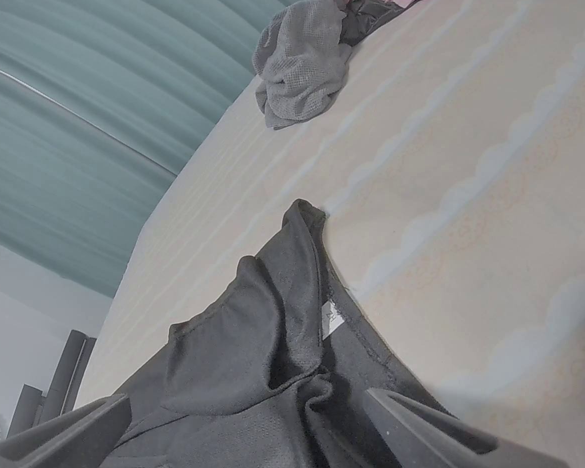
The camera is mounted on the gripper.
1. As seen in the photo, which lies farther from the camera: the point at (296, 274) or the point at (156, 166)?
The point at (156, 166).
2. Tell me which of the point at (472, 324) and the point at (82, 305) is more distant from the lens.
The point at (82, 305).
3. which of the point at (225, 52) and the point at (397, 422) does the camera see from farther away
The point at (225, 52).
4. camera to the point at (335, 181) distance pls
[centimetres]
22.0 centimeters.
5. Estimate the real-world distance between the point at (335, 181) and the point at (296, 274). [centimetres]
8.9 centimeters.
6. how far away is the point at (82, 305) from the point at (472, 324)
[centimetres]
279.7 centimeters.
